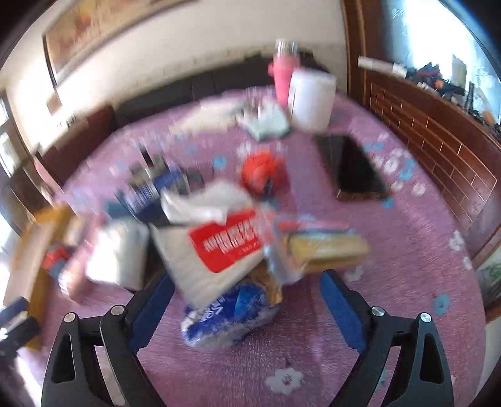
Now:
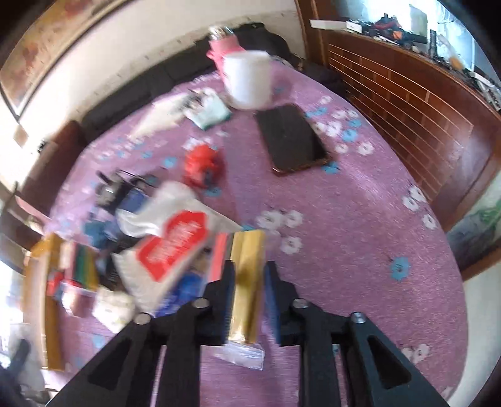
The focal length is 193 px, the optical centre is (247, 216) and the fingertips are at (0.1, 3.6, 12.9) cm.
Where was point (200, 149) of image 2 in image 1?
[262, 155]
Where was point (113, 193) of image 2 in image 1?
[151, 178]
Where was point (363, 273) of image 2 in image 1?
[412, 306]
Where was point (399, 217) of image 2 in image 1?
[444, 256]
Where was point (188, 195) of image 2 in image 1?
[245, 197]
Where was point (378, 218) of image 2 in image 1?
[426, 255]
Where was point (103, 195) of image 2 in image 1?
[140, 176]
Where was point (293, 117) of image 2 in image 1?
[355, 147]
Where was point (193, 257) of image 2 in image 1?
[259, 259]
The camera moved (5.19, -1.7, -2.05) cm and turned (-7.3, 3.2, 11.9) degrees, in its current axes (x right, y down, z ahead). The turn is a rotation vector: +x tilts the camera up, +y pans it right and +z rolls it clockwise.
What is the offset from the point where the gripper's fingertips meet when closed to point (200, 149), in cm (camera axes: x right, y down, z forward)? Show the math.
Same point in image 1: (262, 155)
Lens distortion: too large to triangulate
Depth ~ 24.7 cm
Right of the camera ~ -6.5 cm
Down from the camera ~ -9.1 cm
From the fingertips = (right, down, depth) - fingertips = (-6.5, -9.1, 24.7) - (0.1, 3.6, 12.9) = (-6.6, -12.7, 11.8) cm
Between the fingers? no
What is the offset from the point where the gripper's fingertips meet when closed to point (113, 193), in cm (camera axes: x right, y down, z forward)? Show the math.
Same point in image 1: (151, 178)
Lens distortion: too large to triangulate
Depth ~ 23.1 cm
Right of the camera ~ -19.6 cm
Down from the camera ~ -3.4 cm
From the fingertips = (right, down, depth) - fingertips = (-19.6, -3.4, 23.1) - (0.1, 3.6, 12.9) = (-19.7, -7.0, 10.2) cm
Between the fingers? no
